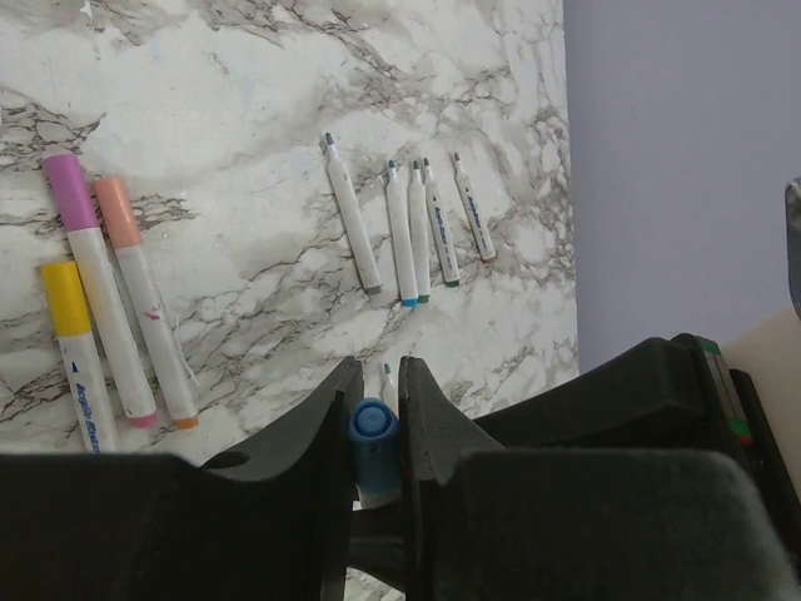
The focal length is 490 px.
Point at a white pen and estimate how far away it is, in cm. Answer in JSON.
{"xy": [341, 180], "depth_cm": 32.0}
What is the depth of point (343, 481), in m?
0.095
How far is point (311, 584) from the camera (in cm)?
7.2
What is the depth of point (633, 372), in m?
0.126
